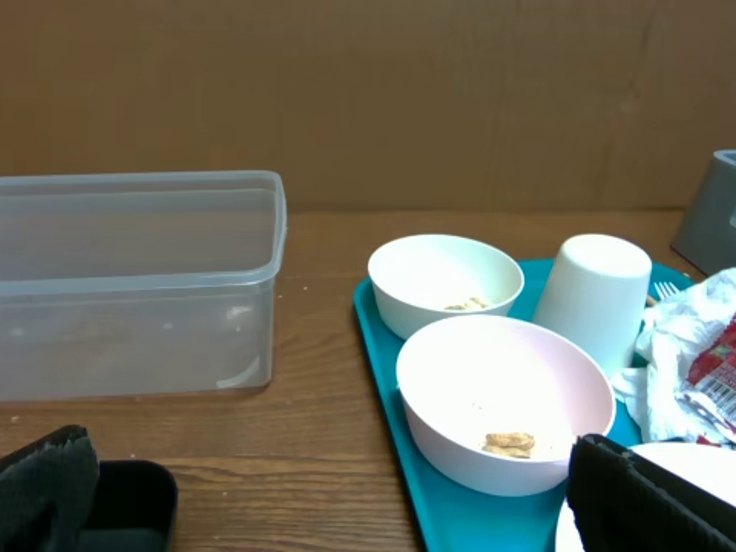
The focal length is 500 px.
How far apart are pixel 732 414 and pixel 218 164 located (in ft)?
1.719

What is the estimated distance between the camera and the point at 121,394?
1.072 feet

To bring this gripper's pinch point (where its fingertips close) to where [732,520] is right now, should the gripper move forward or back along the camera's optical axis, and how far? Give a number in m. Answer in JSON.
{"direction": "back", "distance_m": 0.030}

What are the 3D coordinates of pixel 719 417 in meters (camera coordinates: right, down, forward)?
(0.205, 0.083, 0.302)

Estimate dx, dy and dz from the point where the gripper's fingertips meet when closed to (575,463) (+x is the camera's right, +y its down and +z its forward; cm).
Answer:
(4.7, 0.2, 0.3)

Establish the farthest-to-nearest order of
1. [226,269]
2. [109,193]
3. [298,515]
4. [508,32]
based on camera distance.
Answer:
1. [508,32]
2. [226,269]
3. [109,193]
4. [298,515]

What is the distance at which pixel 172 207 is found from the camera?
0.419 metres

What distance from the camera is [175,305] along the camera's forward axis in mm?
288

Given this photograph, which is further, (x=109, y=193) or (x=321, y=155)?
(x=321, y=155)

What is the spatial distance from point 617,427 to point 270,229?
303 mm

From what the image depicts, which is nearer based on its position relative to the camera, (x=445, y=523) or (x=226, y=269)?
(x=445, y=523)

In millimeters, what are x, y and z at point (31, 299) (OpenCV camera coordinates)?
(-194, 14, 272)

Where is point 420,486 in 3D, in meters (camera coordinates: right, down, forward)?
(0.029, 0.118, 0.280)

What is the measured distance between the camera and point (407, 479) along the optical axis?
0.275 metres

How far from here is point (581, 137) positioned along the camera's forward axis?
0.602 m

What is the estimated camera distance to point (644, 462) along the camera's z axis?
0.267ft

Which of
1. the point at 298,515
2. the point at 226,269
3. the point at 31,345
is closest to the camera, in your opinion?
the point at 298,515

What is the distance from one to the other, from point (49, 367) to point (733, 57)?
72.8 cm

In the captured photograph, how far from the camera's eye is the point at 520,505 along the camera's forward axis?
0.896 ft

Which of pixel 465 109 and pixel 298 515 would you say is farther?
pixel 465 109

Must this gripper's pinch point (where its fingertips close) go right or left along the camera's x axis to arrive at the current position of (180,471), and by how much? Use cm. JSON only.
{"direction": "left", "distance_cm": 10.1}

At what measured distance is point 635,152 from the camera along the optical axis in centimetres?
61.7

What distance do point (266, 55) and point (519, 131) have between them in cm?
29.9

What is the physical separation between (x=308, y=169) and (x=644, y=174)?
41.2 centimetres

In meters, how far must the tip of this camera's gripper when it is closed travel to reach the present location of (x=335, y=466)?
0.211

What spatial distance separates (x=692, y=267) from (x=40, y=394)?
0.601 m

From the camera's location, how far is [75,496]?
0.280 ft
